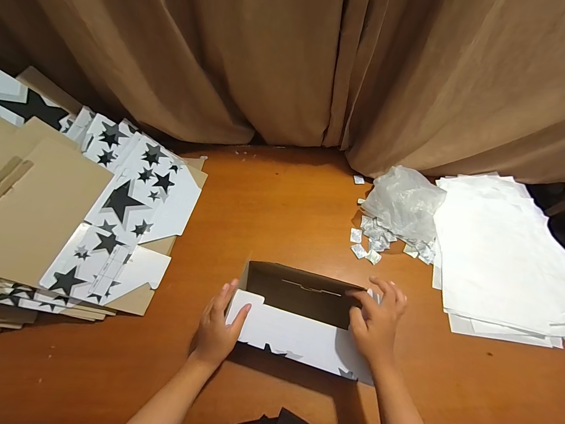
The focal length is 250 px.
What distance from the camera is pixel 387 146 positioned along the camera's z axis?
67.1 centimetres

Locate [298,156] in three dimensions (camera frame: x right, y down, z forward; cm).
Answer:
(5.3, -18.3, 83.2)

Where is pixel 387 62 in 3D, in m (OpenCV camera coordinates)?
(0.238, -0.340, 0.577)

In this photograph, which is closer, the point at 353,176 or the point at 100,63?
the point at 100,63

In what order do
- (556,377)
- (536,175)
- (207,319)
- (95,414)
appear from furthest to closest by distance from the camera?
1. (536,175)
2. (556,377)
3. (95,414)
4. (207,319)

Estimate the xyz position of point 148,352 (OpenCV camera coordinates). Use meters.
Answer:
(-0.277, 0.289, 0.526)

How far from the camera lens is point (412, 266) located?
64.3 centimetres

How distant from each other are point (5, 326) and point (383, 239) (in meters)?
0.852

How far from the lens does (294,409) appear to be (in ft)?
1.568

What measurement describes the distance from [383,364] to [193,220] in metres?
0.542

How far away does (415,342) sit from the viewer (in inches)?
22.02

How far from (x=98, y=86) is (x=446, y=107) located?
833 mm

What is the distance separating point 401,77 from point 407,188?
24.5 cm

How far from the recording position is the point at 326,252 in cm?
66.3

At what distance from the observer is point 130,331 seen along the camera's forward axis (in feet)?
1.770

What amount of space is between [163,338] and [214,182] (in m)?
0.422

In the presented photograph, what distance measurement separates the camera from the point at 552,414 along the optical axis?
472mm

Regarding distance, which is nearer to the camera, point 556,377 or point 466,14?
point 466,14

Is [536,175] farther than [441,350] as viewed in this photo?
Yes

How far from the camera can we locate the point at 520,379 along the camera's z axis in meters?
0.499

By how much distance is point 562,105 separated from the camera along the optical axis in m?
0.584

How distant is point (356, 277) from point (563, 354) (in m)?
0.440

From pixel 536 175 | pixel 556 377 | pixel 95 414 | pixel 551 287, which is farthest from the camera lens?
pixel 536 175
